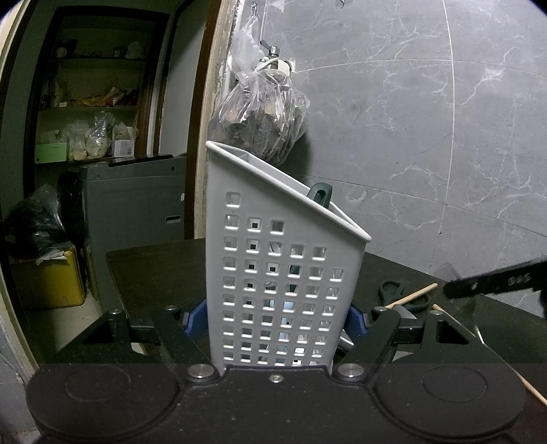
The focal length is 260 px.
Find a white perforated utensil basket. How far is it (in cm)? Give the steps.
Pixel: (283, 258)
Edges: (205, 257), (362, 257)
Apparent size = 362 - 205 = 157 px
Physical size ~ 6.7 cm
Depth = focal length * physical size / apparent size = 260 * 6.7 / 157 = 11.1 cm
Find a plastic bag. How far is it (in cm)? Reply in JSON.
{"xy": [97, 144], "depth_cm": 135.9}
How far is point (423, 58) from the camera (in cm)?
36.2
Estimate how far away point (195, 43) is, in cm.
106.9
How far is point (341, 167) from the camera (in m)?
0.559
